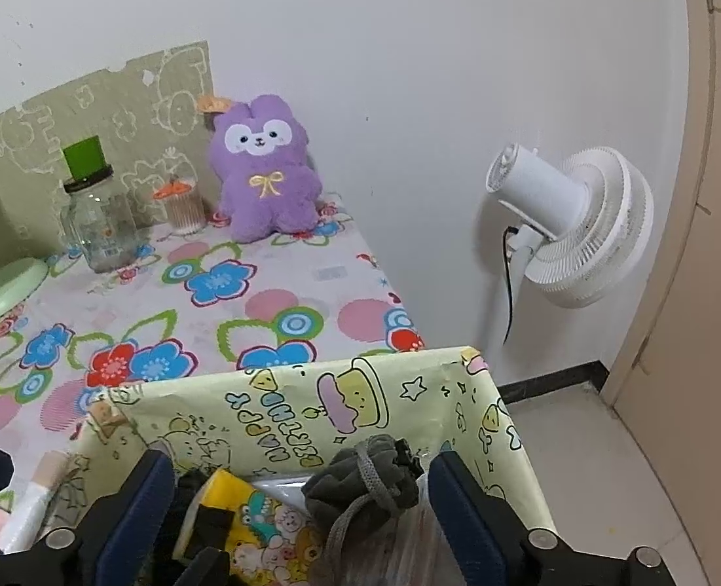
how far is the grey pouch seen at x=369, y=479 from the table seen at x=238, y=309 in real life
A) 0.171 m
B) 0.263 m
B
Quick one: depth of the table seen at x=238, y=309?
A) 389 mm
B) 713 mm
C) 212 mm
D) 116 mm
A
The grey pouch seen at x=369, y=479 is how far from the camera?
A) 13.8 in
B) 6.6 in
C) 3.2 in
B
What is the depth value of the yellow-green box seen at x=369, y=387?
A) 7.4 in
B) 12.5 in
A
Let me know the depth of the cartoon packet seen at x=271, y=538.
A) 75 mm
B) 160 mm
B
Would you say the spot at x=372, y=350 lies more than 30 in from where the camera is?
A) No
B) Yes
A
